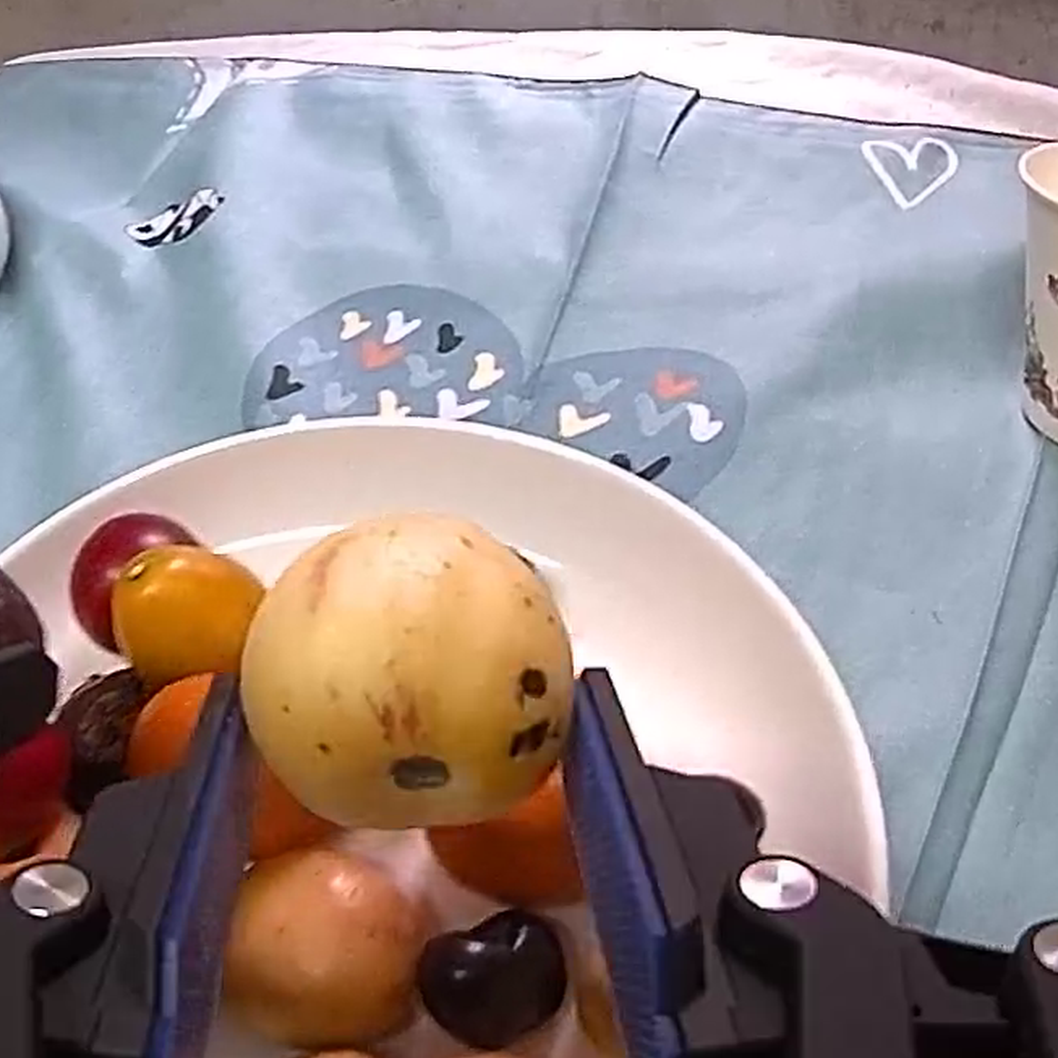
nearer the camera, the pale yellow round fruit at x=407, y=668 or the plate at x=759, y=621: the pale yellow round fruit
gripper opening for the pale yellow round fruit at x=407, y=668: 3.7 cm
